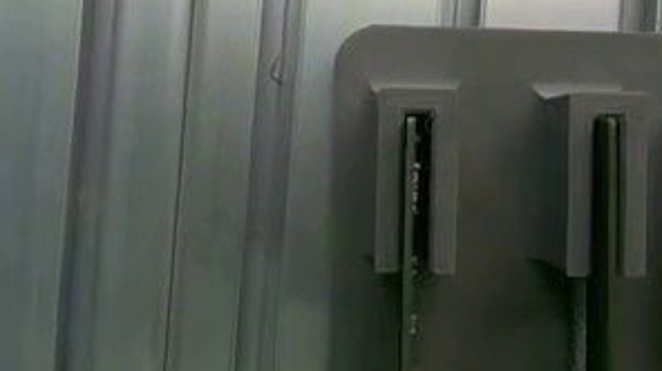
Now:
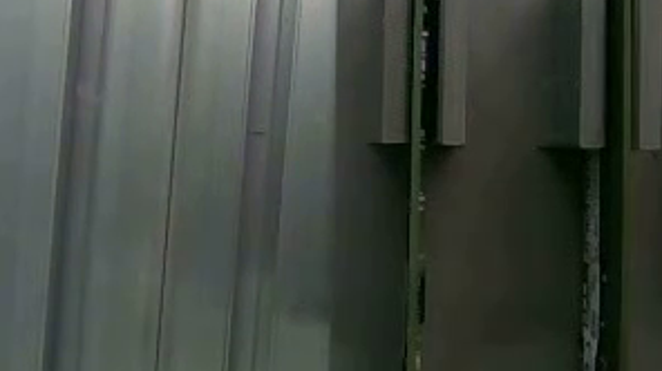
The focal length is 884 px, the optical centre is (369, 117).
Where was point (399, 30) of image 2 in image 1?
[392, 161]
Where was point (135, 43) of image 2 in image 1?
[135, 153]
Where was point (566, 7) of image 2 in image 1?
[555, 129]
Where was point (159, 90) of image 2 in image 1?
[159, 199]
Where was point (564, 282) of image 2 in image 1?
out of view
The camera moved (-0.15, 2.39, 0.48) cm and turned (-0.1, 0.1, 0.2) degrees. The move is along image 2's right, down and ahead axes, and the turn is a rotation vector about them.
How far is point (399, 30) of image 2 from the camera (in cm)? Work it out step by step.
In image 1: (392, 161)
Lens distortion: small
Corrected for the turn = (392, 161) rotated by (0.1, -0.1, -0.2) degrees = (391, 159)
Shift in y = 159 - 30 = 129 px
Pixels from centre = 159 - 117 = 42 px
Depth = (focal length * move down - pixels from centre * move ahead) / shift = (884 * 2.39 - 42 * 0.48) / 129 = (2112.76 - 20.16) / 129 = 2092.6 / 129 = 16.2 cm
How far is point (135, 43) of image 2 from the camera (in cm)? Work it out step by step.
In image 1: (135, 153)
Lens distortion: small
Corrected for the turn = (135, 153) rotated by (0.1, -0.1, -0.2) degrees = (133, 152)
Shift in y = 152 - 43 = 109 px
Pixels from centre = 152 - 117 = 35 px
Depth = (focal length * move down - pixels from centre * move ahead) / shift = (884 * 2.39 - 35 * 0.48) / 109 = (2112.76 - 16.8) / 109 = 2095.96 / 109 = 19.2 cm
